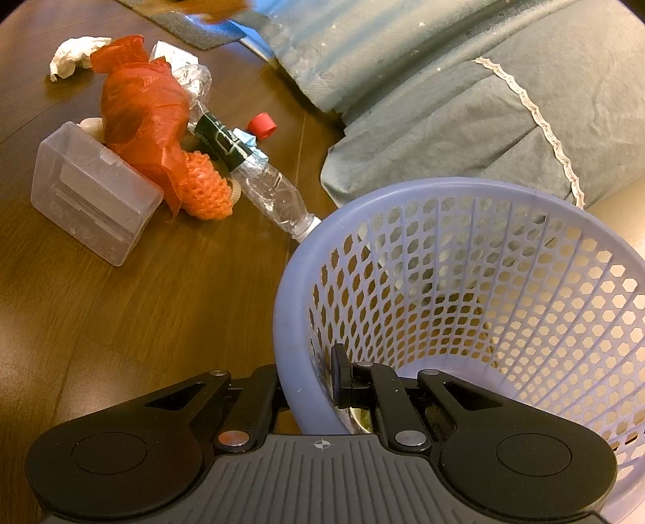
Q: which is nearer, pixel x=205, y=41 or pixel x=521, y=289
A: pixel x=521, y=289
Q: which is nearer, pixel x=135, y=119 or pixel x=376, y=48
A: pixel x=135, y=119
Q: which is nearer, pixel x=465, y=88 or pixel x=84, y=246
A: pixel x=84, y=246
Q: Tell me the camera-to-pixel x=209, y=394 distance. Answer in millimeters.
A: 70 millimeters
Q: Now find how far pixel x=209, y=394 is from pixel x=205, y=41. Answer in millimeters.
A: 650 millimeters
